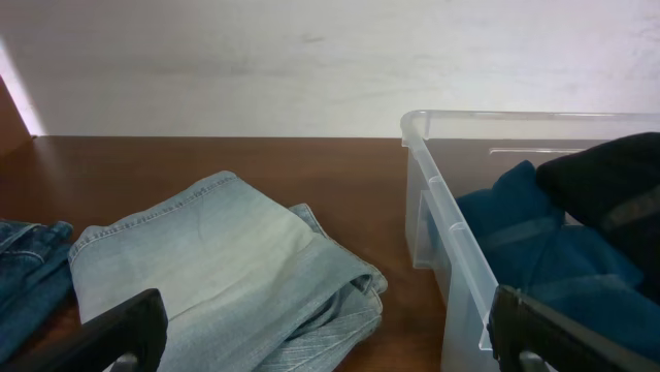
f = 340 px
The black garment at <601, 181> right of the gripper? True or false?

true

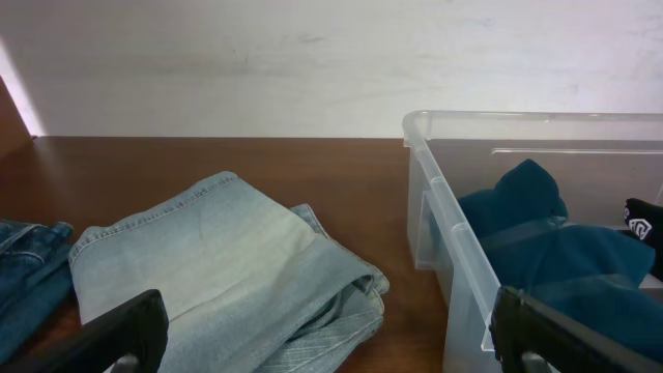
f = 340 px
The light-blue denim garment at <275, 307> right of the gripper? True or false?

false

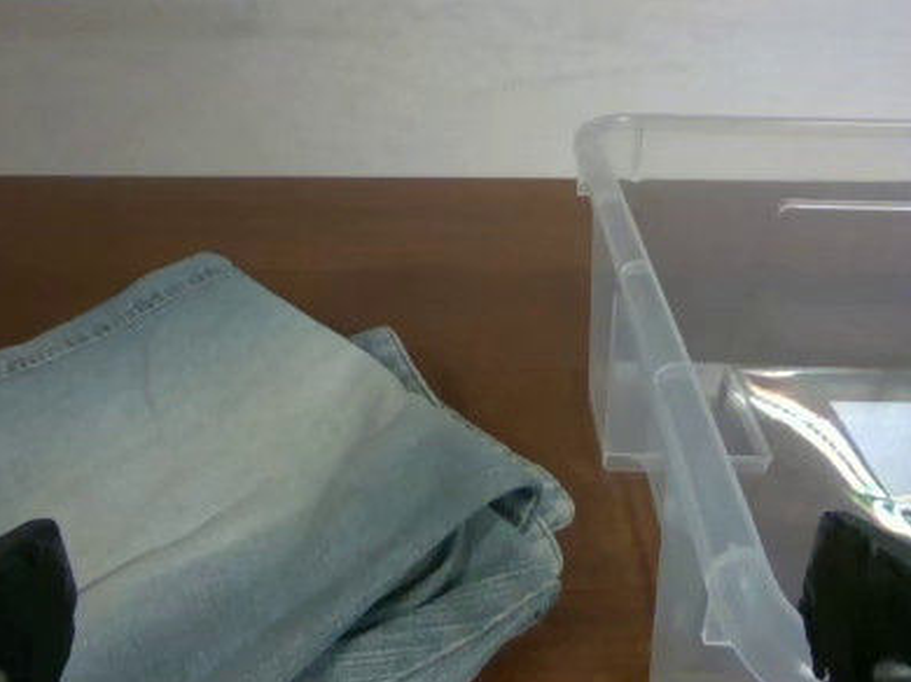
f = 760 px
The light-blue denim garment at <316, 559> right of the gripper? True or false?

false

